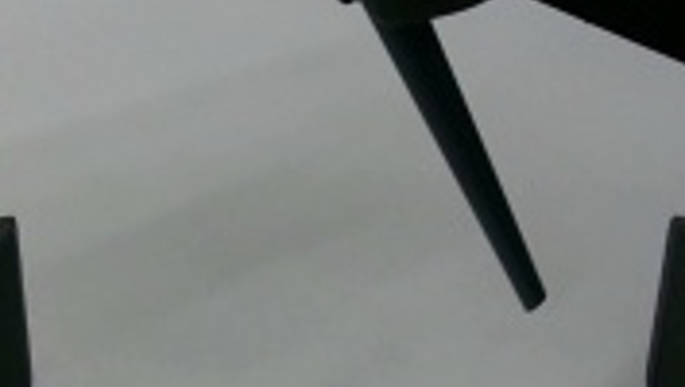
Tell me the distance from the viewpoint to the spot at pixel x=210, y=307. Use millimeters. 261 millimeters or so.
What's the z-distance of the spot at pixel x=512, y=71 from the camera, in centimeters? It's about 45.9 centimeters away.
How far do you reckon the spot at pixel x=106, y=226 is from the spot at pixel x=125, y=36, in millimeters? approx 152 millimeters
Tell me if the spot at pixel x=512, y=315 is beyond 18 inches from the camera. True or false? false
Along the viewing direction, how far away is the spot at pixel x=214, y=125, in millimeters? Close to 353 millimeters.
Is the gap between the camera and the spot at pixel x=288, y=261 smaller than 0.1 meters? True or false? false
